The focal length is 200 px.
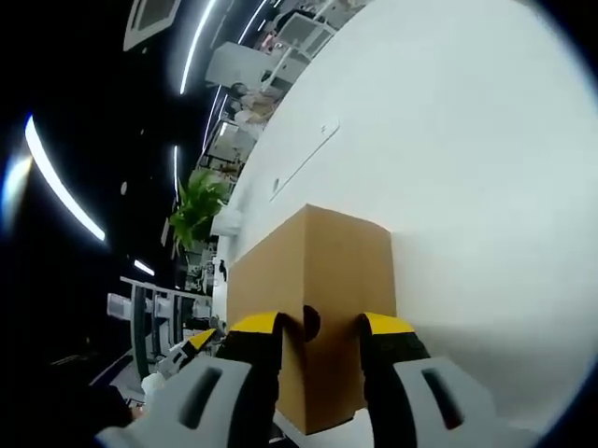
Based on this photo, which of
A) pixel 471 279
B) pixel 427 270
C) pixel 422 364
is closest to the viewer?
pixel 422 364

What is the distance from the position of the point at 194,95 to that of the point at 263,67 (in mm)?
1948

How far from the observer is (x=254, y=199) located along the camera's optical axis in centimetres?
70.7

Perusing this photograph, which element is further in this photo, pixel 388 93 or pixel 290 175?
pixel 290 175

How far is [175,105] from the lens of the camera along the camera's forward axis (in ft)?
10.712

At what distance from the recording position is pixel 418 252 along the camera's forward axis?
14.9 cm

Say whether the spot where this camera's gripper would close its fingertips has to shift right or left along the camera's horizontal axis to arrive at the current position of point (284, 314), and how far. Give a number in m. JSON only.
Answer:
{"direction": "left", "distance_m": 0.029}

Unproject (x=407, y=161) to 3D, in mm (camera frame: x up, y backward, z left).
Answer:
(66, -175, -97)

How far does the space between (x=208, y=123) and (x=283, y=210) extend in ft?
19.347

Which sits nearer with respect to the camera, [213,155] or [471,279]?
[471,279]

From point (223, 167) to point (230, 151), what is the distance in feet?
1.767

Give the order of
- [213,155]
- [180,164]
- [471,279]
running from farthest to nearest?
[213,155]
[180,164]
[471,279]

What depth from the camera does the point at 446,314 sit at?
0.112m

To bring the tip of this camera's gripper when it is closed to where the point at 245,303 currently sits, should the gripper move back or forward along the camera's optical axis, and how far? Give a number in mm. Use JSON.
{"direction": "forward", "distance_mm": 73}

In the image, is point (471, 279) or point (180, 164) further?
point (180, 164)

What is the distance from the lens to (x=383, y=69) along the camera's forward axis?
0.736 ft

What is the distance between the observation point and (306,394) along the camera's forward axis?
0.269 ft

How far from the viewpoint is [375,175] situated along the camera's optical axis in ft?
0.698

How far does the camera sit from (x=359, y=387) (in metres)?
0.098

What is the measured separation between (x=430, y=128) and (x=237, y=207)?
41.07 inches

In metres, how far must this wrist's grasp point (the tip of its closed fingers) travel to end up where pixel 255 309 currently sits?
0.079

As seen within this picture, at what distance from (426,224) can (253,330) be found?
151 mm

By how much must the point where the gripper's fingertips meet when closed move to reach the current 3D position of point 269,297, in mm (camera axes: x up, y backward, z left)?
(0, -18, 44)

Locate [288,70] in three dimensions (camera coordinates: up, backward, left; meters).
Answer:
(2.361, -2.247, 0.353)

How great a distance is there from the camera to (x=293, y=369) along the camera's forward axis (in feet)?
0.313

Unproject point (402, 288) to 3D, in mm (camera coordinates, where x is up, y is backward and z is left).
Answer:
(-54, -153, -79)

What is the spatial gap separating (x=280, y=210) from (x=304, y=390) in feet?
1.276
